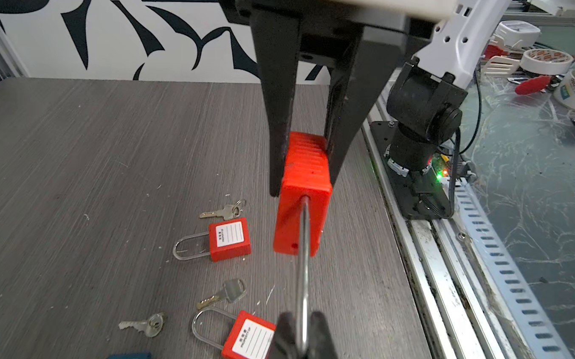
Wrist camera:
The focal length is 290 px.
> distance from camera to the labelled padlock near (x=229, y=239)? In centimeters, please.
approximately 33.6 centimeters
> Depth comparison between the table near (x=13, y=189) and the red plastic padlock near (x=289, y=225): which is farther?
the table
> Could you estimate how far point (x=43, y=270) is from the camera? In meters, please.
approximately 0.332 meters
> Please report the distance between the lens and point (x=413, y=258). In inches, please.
approximately 13.7 inches
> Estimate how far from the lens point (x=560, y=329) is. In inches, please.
approximately 11.5 inches
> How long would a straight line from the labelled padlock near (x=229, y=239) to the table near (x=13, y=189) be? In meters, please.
approximately 0.319 meters
